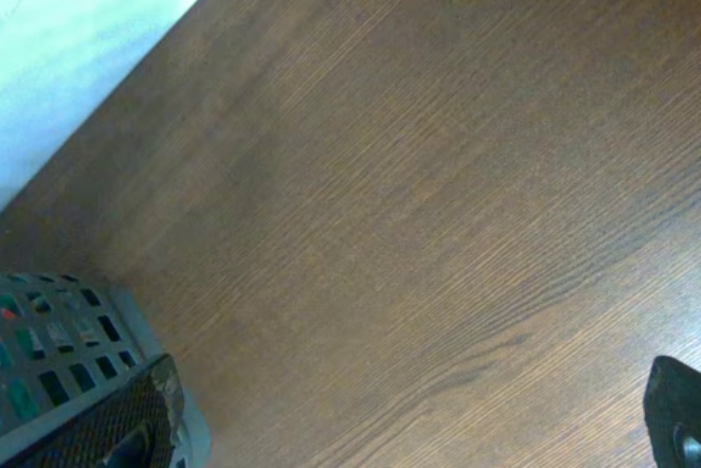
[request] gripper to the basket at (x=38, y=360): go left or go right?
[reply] Left
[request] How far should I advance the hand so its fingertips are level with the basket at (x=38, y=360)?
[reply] 18 cm
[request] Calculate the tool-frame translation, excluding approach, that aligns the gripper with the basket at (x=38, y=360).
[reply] 26 cm left; 16 cm down
